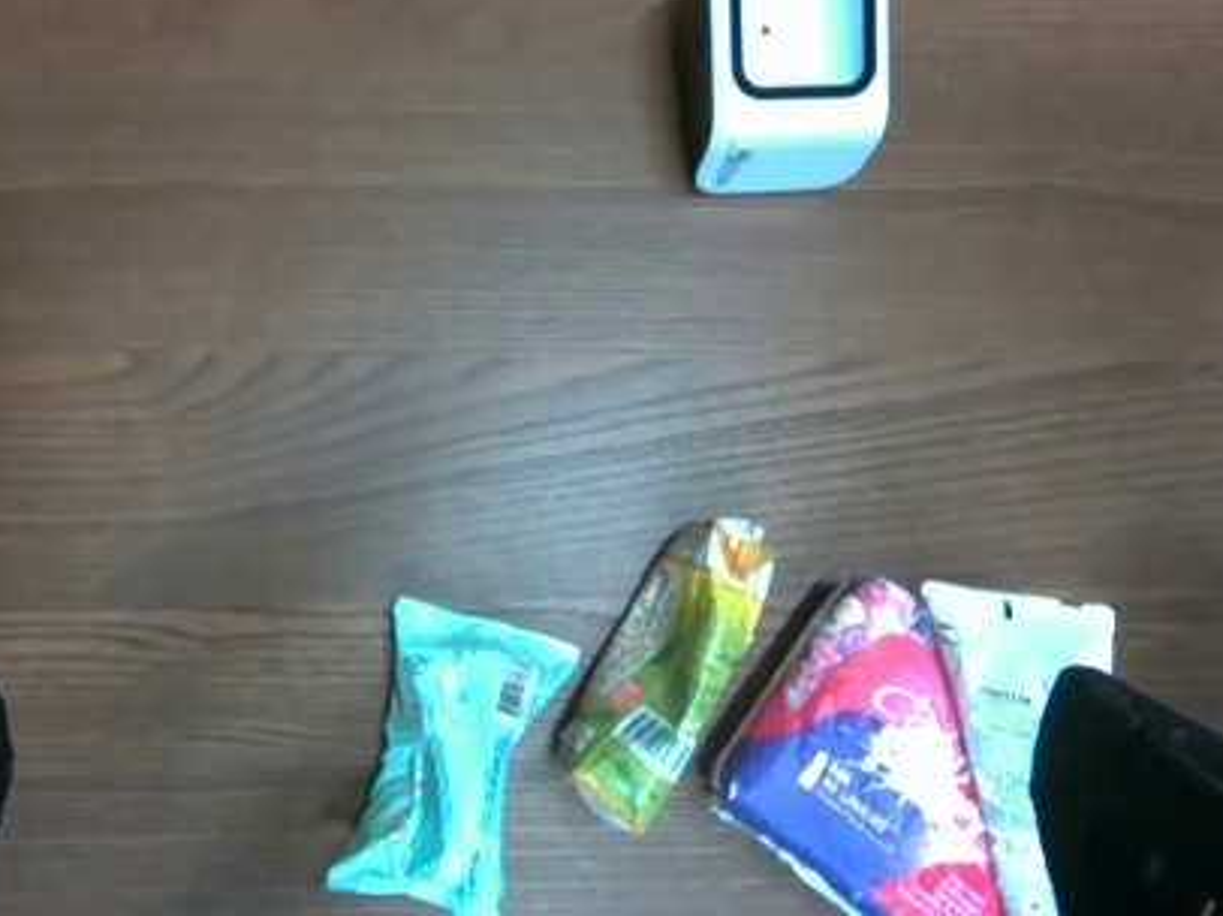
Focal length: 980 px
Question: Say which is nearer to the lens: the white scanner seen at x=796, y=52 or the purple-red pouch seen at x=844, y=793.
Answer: purple-red pouch

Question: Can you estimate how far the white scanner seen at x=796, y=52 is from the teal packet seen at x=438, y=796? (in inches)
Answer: 14.9

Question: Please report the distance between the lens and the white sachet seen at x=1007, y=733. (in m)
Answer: 0.444

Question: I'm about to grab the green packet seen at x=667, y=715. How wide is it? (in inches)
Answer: 2.4

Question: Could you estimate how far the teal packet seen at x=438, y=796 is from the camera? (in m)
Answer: 0.413

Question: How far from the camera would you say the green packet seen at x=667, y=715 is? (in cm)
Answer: 40.7

